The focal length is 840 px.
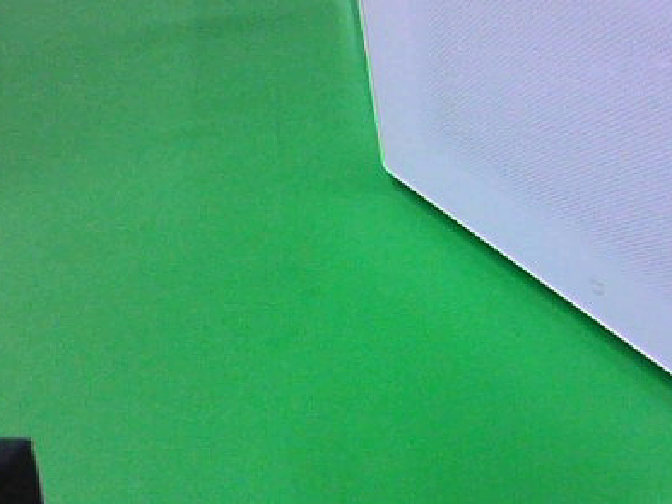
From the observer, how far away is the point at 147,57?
71.0 cm

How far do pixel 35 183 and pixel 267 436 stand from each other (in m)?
0.294

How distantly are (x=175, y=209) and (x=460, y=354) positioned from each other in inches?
9.02

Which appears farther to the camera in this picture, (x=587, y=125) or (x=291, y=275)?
(x=291, y=275)

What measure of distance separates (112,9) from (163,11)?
5.0cm

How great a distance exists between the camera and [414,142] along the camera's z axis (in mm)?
496

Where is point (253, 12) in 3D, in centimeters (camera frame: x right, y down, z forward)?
(-6.9, -20.3, 73.0)

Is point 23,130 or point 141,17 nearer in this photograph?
point 23,130

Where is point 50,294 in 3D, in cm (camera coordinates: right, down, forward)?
(-17.6, 2.7, 53.7)

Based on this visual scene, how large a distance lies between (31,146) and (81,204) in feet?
0.300

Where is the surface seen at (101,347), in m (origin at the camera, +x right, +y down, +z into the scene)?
(-0.135, 0.056, 0.498)

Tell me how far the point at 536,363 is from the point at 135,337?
0.230m

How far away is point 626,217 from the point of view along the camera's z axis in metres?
0.373

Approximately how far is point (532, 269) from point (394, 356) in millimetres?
91

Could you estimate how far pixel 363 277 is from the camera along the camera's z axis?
1.634 feet

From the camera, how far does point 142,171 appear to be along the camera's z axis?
60.7 cm

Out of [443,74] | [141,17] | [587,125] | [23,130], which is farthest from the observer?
[141,17]

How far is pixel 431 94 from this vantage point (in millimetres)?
453

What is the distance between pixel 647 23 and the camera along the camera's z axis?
0.306 meters

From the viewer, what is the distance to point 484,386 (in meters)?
0.430

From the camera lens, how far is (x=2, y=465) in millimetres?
109

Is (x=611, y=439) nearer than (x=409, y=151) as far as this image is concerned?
Yes

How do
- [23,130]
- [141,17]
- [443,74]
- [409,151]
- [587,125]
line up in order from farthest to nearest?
1. [141,17]
2. [23,130]
3. [409,151]
4. [443,74]
5. [587,125]
